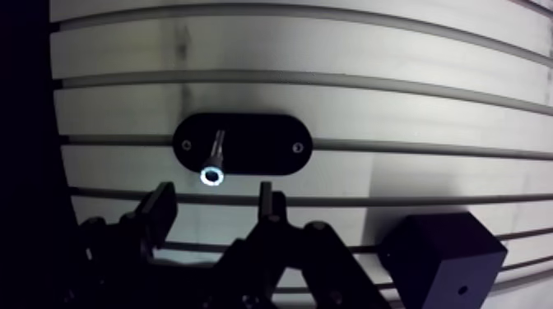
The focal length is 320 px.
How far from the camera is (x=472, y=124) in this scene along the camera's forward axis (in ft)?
0.775

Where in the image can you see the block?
[444,258]

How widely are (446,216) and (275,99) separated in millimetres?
189

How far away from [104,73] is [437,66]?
0.869 ft

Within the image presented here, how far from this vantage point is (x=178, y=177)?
248mm

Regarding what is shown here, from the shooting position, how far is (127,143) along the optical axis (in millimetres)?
240

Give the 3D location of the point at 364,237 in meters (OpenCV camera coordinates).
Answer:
(0.082, 0.067, 0.272)

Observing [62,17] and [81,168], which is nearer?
[62,17]

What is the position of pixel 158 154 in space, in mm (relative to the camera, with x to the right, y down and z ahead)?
(-92, -7, 241)

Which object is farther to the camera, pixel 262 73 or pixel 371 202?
pixel 371 202

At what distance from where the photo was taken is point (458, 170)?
0.825 ft

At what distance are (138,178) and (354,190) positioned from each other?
0.180 metres

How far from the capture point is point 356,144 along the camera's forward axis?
0.248 meters

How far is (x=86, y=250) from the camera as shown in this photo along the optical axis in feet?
0.365

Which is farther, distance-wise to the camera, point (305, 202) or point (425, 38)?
point (305, 202)

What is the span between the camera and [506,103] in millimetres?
238

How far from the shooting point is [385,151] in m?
0.246

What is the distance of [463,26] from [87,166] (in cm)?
34.1
